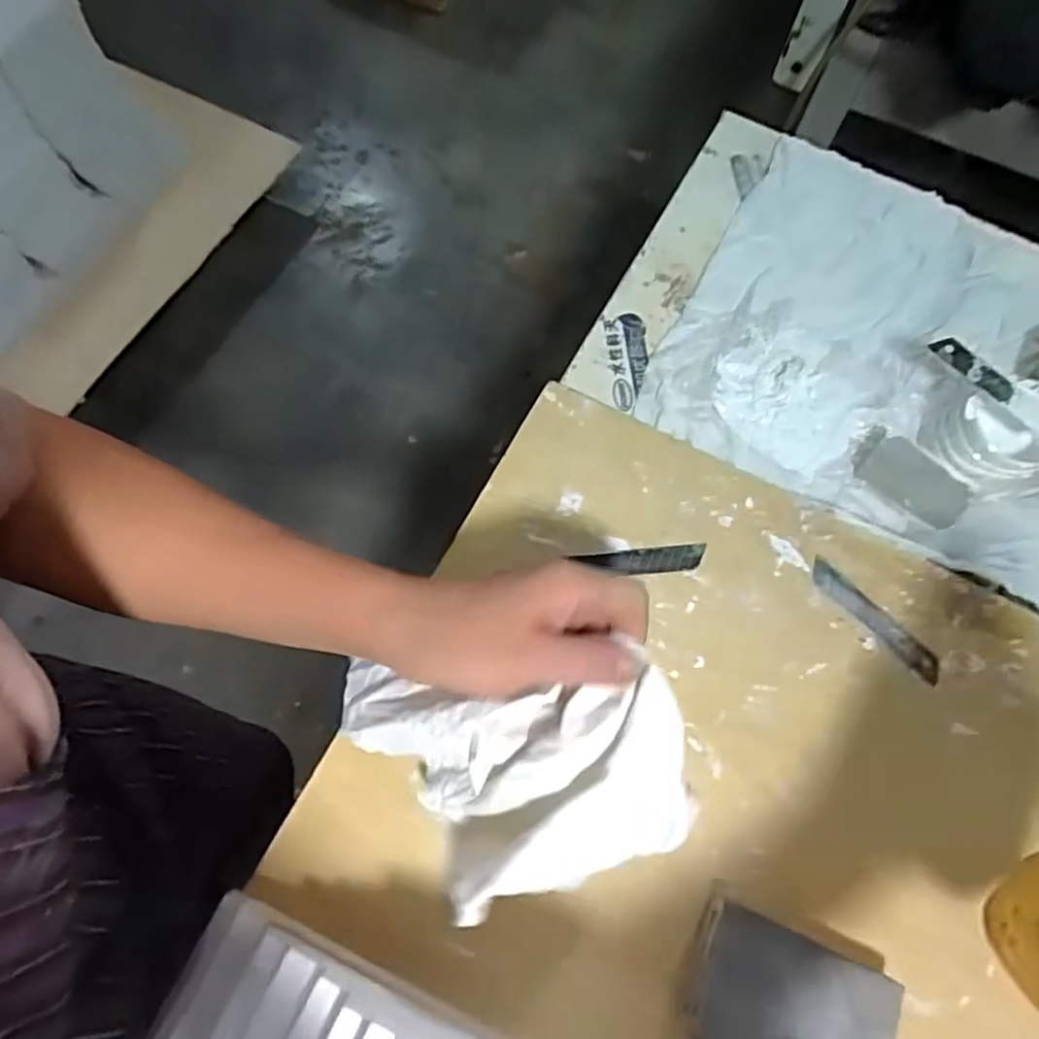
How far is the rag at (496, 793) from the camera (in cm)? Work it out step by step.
Edges: (339, 734), (685, 734)
Actual span ~ 17.6 cm
Span in the image = 685 - 339 = 346 px
Focal length ~ 710 px
Depth = focal length * actual span / span in the image = 710 * 17.6 / 346 = 36.1 cm
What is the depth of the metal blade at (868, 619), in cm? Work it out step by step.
Edges: (811, 565), (939, 676)
Actual span ~ 10.7 cm
Span in the image = sqrt((939 - 811)**2 + (676 - 565)**2) = 169 px
Depth = focal length * actual span / span in the image = 710 * 10.7 / 169 = 45.0 cm
